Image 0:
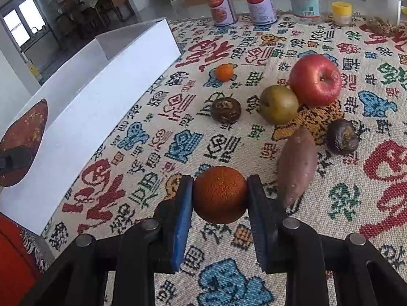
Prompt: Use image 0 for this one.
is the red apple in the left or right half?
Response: right

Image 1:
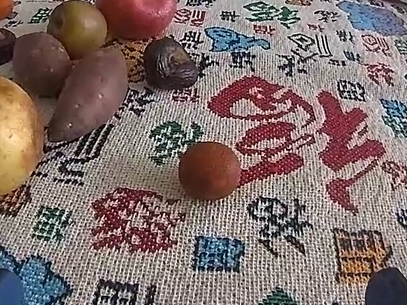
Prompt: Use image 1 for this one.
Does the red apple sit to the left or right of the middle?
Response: left

